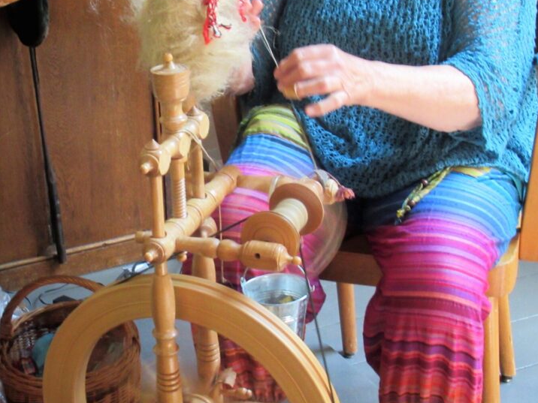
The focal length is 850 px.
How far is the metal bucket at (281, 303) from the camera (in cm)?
114.0
